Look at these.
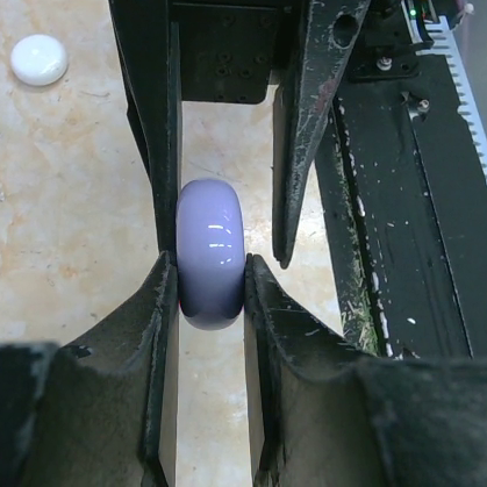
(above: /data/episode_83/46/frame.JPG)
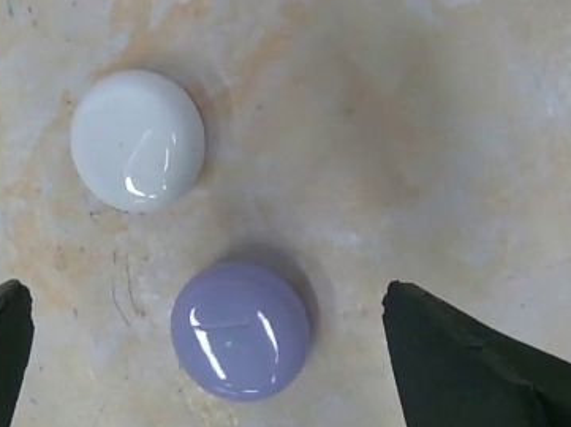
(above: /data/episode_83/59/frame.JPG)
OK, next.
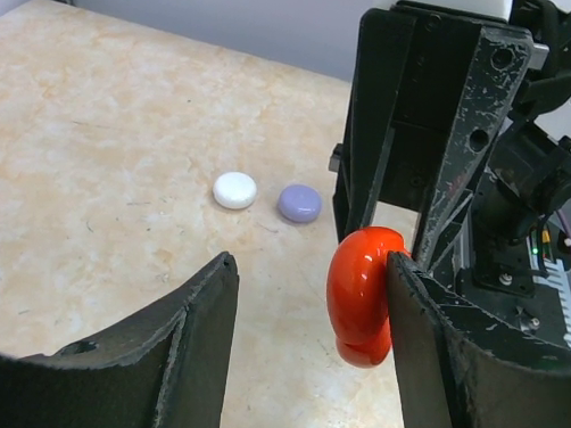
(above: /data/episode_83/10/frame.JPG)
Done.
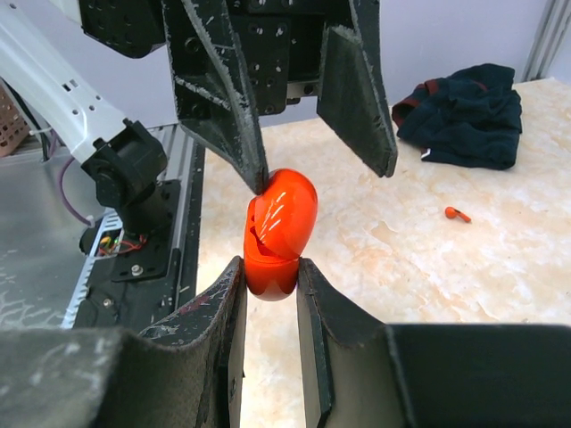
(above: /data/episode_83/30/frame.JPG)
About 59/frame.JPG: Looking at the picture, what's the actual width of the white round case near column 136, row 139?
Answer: 4.9 centimetres
